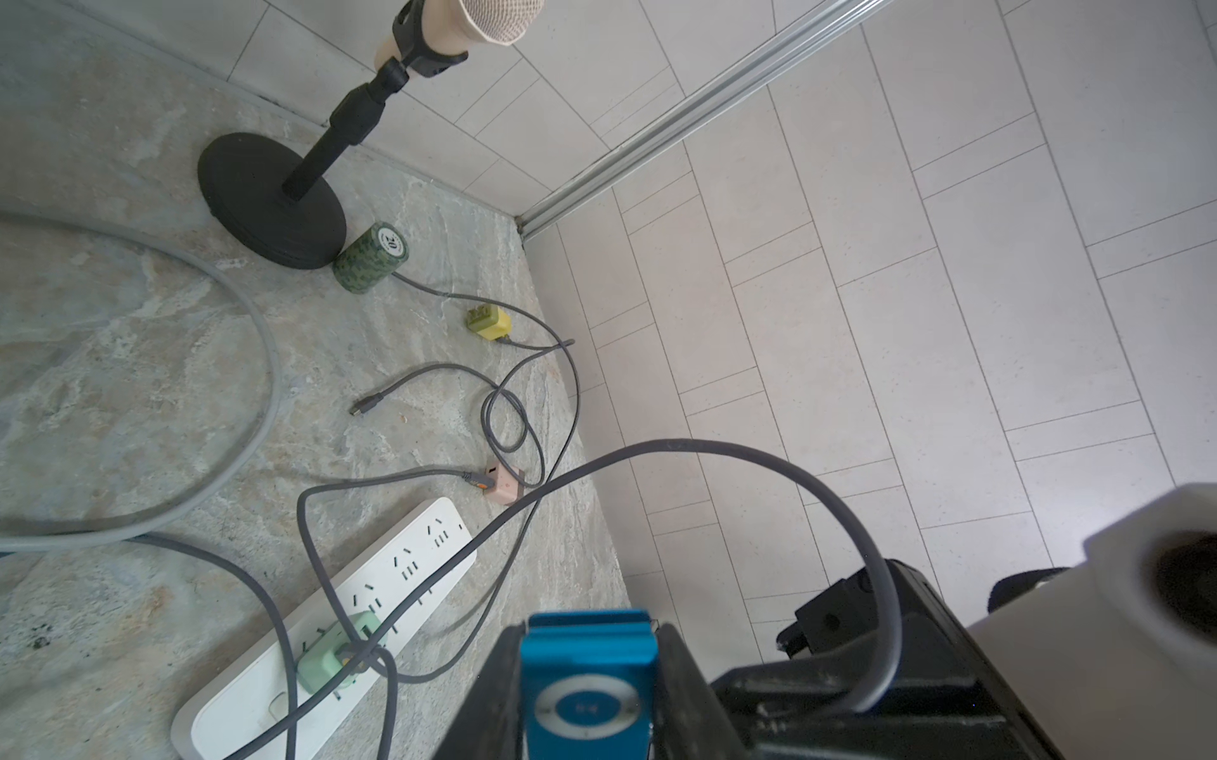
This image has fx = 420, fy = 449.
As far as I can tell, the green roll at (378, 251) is 386 mm from the camera.
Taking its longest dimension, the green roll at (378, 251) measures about 73 mm.
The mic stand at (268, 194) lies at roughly 363 mm from the camera.
